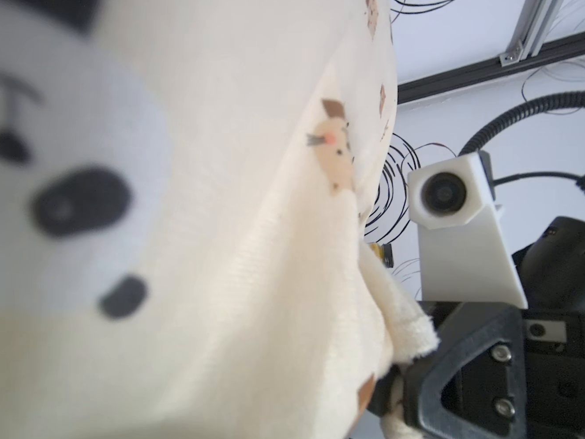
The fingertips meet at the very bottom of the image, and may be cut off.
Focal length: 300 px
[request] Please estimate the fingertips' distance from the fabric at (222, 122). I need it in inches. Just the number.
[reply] 3.4
